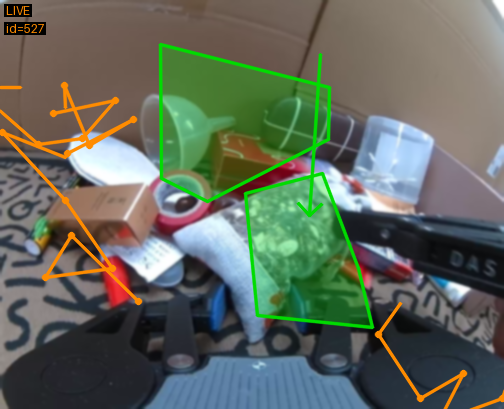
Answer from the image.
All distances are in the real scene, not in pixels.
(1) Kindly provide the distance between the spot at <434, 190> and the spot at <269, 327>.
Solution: 10.8 inches
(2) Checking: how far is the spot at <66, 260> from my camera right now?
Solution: Approximately 5.5 inches.
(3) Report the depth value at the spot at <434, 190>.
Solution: 10.8 inches from the camera.
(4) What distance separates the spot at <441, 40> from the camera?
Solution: 10.3 inches from the camera.
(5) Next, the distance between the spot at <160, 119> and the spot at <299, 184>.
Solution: Just about 6.6 inches.
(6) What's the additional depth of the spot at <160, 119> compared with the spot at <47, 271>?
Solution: It's 4.9 inches deeper.
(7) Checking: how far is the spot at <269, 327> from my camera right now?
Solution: Estimated at 5.7 inches.
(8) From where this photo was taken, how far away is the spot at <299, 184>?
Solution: Roughly 6.9 inches.
